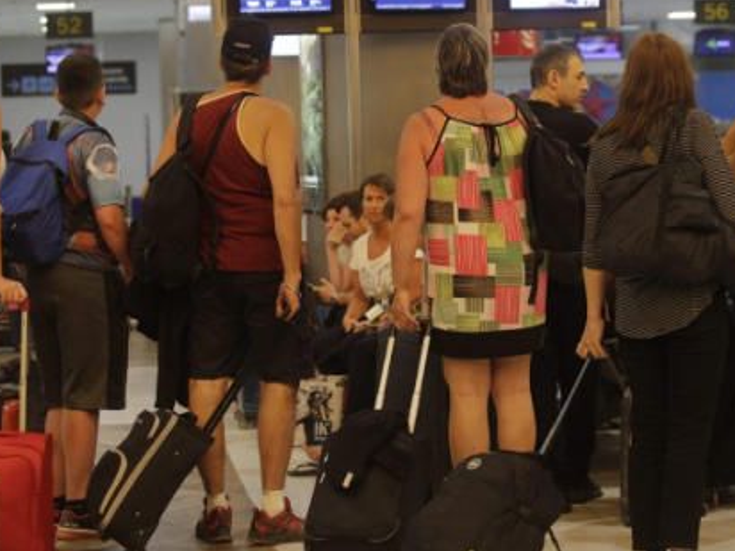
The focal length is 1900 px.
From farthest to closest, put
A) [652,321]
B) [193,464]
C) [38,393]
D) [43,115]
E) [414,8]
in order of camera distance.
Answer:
1. [43,115]
2. [414,8]
3. [38,393]
4. [193,464]
5. [652,321]

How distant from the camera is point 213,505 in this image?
628 centimetres

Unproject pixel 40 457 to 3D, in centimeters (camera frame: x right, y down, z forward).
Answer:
(-98, 55, 572)

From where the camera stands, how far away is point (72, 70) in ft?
20.8

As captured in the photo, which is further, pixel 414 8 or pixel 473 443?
pixel 414 8

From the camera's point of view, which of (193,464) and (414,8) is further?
(414,8)

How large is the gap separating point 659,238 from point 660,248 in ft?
0.11

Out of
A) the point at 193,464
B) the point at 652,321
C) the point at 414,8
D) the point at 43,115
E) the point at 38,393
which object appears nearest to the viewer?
the point at 652,321

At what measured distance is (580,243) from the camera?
5914mm

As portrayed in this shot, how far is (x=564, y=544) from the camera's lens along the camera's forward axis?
605 cm

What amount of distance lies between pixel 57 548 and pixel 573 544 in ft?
5.56

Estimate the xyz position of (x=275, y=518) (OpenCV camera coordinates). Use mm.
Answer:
(-298, 787, 6168)

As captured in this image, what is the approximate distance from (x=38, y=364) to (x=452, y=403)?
1.71m

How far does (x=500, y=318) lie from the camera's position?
546cm

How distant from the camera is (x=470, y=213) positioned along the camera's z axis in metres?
5.52

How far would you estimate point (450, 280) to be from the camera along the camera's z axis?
18.0 ft

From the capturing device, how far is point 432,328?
5.55 metres

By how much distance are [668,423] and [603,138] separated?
79cm

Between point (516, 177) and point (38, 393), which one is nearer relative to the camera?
point (516, 177)

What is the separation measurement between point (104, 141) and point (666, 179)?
2.08m

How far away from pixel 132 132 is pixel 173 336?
29.7 metres

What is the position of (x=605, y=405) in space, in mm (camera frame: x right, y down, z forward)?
(967, 529, 7685)

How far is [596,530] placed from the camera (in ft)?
20.5
